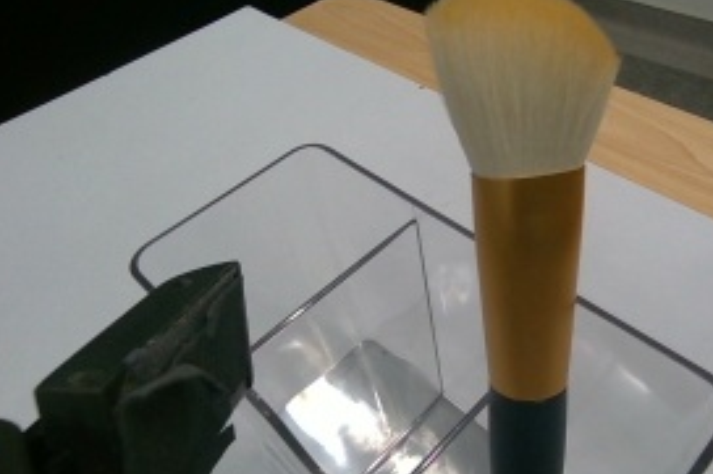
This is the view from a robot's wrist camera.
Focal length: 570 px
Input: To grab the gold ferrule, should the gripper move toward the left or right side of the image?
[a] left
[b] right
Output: b
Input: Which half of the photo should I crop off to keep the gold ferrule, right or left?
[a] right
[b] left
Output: b
